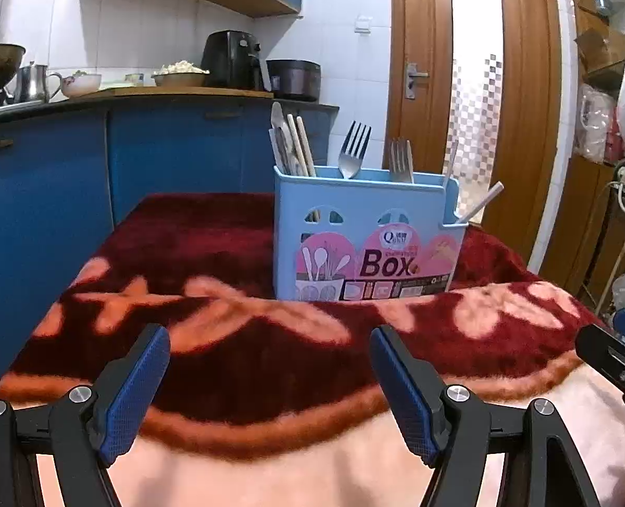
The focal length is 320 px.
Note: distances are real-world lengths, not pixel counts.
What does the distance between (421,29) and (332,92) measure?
1.902 ft

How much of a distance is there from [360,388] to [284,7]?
5.618 feet

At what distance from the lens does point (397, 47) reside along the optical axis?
1285 millimetres

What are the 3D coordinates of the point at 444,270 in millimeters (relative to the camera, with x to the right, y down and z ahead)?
(136, 18, 310)

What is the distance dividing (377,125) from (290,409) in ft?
5.04

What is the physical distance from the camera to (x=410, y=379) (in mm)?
85

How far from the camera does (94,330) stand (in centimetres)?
20.0

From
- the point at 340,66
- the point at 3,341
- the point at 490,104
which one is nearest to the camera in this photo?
the point at 3,341

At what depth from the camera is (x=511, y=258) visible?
40.1 centimetres

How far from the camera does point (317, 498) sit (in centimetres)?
12.2

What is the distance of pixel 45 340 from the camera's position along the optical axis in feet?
0.58

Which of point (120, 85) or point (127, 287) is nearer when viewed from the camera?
point (127, 287)

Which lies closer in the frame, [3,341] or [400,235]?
[400,235]

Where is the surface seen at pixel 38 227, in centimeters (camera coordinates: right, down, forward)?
(-48.4, -4.3, 42.0)

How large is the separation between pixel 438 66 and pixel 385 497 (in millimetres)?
1608

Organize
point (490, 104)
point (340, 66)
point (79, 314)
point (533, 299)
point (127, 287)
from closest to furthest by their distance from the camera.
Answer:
point (79, 314) → point (127, 287) → point (533, 299) → point (490, 104) → point (340, 66)

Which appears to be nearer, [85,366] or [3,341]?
[85,366]

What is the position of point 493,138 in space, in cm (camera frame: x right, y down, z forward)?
(87.7, -52.6, 128.5)

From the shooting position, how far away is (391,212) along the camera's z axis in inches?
10.40

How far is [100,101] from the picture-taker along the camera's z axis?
1.474 feet

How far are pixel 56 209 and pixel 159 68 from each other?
927mm

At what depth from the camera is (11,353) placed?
1.275ft

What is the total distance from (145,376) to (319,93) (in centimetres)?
160.2
